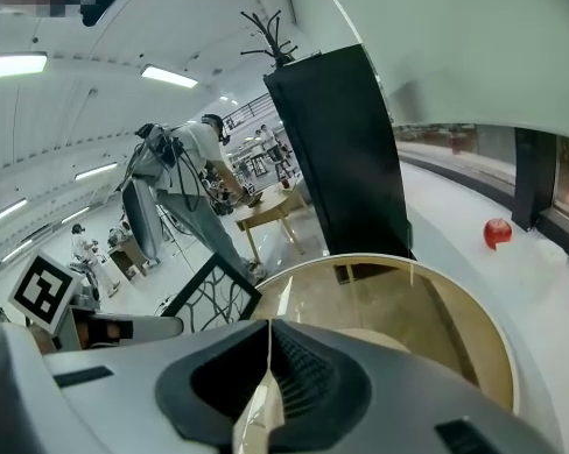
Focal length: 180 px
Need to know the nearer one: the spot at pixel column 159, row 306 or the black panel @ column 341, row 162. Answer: the black panel @ column 341, row 162
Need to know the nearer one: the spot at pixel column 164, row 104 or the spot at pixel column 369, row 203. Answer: the spot at pixel column 369, row 203
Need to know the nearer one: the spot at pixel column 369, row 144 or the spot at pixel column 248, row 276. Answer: the spot at pixel column 369, row 144
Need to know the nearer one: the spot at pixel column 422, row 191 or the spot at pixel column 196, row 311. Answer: the spot at pixel column 196, row 311
